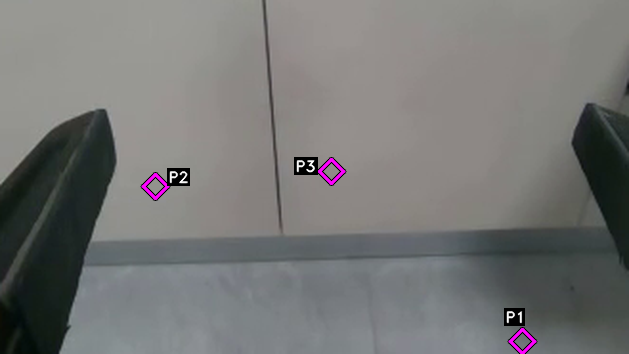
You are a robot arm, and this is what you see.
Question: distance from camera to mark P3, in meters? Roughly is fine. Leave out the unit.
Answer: 0.82

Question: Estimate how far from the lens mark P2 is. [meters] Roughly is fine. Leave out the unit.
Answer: 0.82

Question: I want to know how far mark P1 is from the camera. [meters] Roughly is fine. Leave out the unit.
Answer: 0.90

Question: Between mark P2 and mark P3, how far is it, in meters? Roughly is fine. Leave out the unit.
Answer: 0.23

